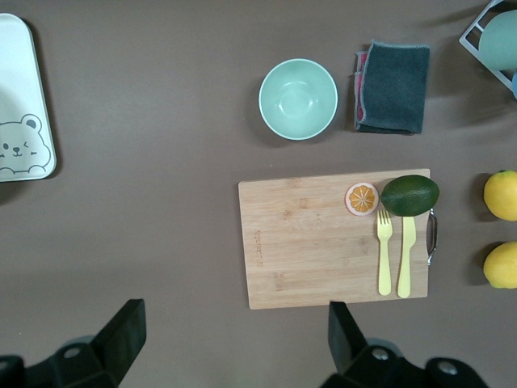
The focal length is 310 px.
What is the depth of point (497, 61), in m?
0.450
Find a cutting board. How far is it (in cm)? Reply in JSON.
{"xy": [311, 252], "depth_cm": 55.5}
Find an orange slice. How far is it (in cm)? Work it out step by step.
Pixel: (361, 198)
Edges: (361, 183), (361, 215)
Span in the image = 215 − 183 = 32 px
Real span ≈ 5.6 cm
Distance = focal length × real span ÷ span in the image = 310 × 5.6 ÷ 32 = 54.2 cm
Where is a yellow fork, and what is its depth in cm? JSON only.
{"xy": [384, 229], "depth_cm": 53.9}
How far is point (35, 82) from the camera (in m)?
0.522
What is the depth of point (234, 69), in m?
0.519
